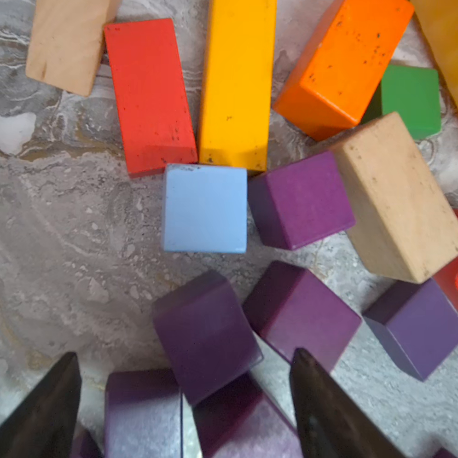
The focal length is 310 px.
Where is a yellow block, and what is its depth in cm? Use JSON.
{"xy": [234, 121], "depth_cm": 13.2}
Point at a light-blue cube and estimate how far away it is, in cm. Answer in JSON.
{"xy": [206, 192], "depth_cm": 11.3}
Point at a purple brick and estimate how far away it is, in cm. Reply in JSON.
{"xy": [298, 202], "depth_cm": 11.7}
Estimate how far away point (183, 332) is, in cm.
10.7
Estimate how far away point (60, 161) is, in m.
0.136
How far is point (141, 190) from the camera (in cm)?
13.9
